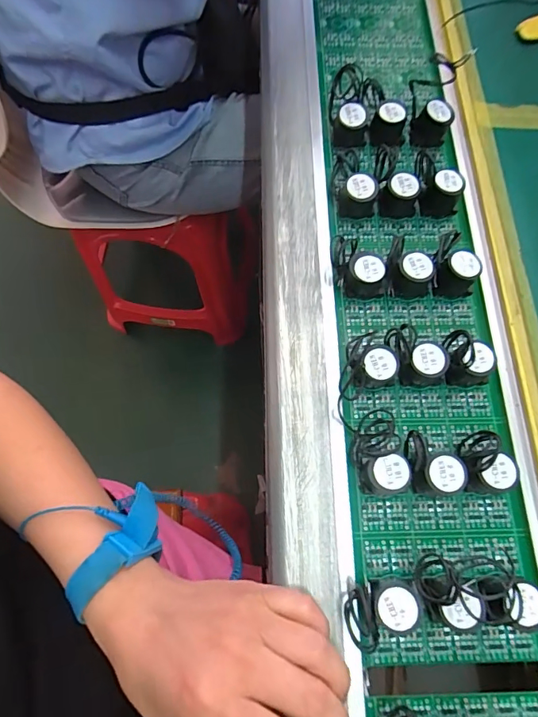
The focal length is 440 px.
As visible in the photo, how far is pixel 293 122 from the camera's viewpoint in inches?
13.83

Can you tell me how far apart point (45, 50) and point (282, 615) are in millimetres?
578

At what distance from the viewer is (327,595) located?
0.248m

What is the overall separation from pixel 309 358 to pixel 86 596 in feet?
0.629

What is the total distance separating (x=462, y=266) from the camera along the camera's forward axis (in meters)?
0.300

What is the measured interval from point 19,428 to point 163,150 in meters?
0.418

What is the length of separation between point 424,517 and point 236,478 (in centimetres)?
75.5

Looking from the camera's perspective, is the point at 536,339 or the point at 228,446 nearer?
the point at 536,339

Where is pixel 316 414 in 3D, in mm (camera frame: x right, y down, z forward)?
(30, 35, 280)

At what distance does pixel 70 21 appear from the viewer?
45.1 centimetres

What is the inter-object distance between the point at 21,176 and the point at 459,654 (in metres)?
0.808

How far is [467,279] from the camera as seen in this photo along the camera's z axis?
0.302 meters

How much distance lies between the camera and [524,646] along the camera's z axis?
253 mm

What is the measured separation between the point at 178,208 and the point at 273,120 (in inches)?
13.54

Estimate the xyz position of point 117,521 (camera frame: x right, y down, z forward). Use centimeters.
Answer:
(-9.4, 10.0, 27.3)

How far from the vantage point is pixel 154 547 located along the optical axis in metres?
0.275

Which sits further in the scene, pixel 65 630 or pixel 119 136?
pixel 119 136

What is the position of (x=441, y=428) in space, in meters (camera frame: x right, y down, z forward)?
(0.113, 0.046, 0.291)

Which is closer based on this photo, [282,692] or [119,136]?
[282,692]

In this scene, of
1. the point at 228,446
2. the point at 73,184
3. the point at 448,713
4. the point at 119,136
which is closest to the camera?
the point at 448,713

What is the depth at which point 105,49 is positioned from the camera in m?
0.478

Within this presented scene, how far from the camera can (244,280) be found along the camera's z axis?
2.989ft

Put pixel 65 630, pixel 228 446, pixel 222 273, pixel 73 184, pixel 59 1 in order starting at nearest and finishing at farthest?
pixel 65 630 < pixel 59 1 < pixel 73 184 < pixel 222 273 < pixel 228 446
